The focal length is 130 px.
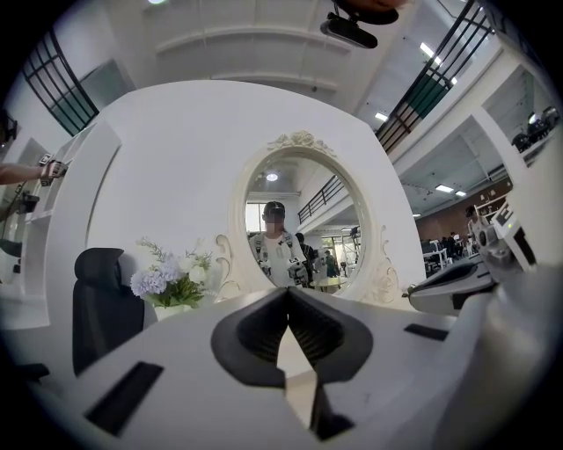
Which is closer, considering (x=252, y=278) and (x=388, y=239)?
(x=252, y=278)

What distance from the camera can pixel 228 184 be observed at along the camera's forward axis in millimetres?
406

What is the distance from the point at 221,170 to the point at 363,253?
23.34 inches

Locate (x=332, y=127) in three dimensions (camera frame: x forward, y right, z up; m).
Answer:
(0.629, 0.278, 0.541)

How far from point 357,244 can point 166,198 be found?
27.99 inches

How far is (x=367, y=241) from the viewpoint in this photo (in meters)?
0.454

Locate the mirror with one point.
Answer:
[299,220]

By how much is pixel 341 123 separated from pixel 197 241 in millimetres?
984

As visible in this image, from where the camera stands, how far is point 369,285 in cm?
39.0

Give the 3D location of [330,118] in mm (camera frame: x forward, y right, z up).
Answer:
(674, 291, 659)

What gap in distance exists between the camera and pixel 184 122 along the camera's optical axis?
1.595ft

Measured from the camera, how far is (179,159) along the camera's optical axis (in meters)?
0.418

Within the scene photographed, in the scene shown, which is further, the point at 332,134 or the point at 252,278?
the point at 332,134

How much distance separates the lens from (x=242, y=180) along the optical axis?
0.412 meters

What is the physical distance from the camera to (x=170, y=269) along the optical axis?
0.205m

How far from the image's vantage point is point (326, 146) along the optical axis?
20.44 inches

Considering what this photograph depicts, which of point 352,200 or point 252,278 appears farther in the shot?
point 352,200

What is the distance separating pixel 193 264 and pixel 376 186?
75.5cm
